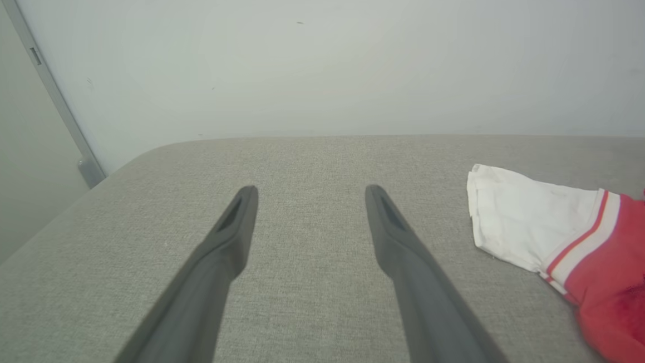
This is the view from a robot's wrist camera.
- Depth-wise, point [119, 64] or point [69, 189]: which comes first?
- point [119, 64]
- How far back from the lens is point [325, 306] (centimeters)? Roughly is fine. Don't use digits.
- twenty centimetres
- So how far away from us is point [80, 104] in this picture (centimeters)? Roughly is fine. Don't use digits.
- sixty-five centimetres
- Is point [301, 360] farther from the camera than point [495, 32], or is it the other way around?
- point [495, 32]
